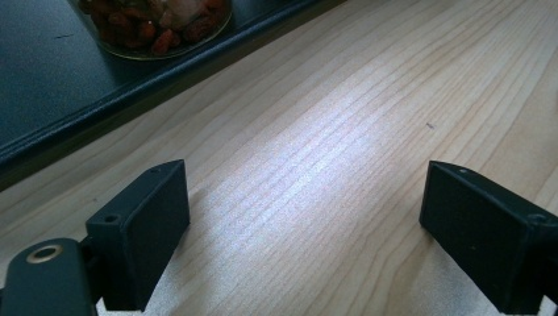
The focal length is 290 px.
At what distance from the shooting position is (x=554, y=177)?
0.110 m

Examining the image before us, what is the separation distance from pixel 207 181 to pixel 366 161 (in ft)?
0.207

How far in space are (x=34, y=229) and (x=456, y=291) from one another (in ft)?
0.472

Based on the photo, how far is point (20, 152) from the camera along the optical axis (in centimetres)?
9.4

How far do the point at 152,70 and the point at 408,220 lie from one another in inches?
4.76

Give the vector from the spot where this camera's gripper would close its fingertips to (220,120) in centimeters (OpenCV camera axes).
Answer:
(-3.5, -2.3, 1.1)

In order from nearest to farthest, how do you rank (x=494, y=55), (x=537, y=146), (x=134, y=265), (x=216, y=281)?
(x=134, y=265)
(x=216, y=281)
(x=537, y=146)
(x=494, y=55)

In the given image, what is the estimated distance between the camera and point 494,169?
4.41 inches

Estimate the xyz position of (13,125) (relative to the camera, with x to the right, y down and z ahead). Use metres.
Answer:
(-0.100, -0.012, 0.108)

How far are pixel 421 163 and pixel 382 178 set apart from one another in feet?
0.059

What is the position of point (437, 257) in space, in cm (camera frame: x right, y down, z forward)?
(5.4, 3.3, 9.5)

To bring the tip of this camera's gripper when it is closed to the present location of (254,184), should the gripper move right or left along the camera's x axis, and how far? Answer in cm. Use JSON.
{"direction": "left", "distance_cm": 1.9}

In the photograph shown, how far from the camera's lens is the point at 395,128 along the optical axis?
122mm

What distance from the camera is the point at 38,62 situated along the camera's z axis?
12.7 centimetres

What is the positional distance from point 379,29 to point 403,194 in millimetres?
98

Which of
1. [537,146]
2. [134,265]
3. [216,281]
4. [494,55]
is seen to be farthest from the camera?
[494,55]

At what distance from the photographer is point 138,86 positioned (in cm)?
10.9

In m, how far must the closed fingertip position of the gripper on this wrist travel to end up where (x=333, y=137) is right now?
0.021

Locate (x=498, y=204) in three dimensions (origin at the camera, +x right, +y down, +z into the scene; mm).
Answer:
(48, 10, 61)

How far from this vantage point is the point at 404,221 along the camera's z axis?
0.102 meters

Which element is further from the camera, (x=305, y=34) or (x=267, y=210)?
(x=305, y=34)

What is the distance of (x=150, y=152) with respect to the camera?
0.115 meters

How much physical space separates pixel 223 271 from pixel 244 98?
2.93 inches

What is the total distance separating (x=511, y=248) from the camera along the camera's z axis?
0.190 feet

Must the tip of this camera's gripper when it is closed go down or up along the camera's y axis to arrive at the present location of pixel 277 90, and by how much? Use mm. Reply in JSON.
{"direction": "up", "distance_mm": 38}

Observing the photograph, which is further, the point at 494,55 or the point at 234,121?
the point at 494,55
